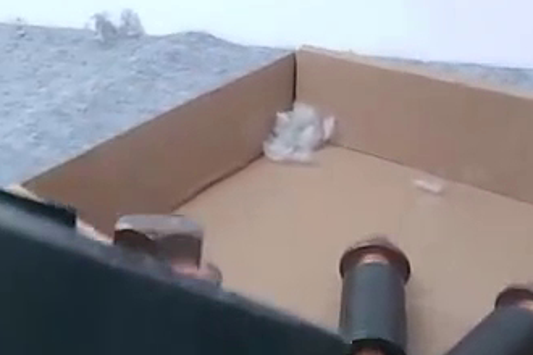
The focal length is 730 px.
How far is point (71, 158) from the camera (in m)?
0.246
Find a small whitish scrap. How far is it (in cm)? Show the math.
Pixel: (302, 131)
Edge pixels: (288, 162), (312, 107)
Size in the image = sqrt((312 - 288)**2 + (162 - 107)**2) = 60 px
Real size ~ 2.7 cm
Depth = focal length * real size / size in the image = 730 * 2.7 / 60 = 32.9 cm
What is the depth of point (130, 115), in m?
0.387
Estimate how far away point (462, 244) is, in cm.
24.7
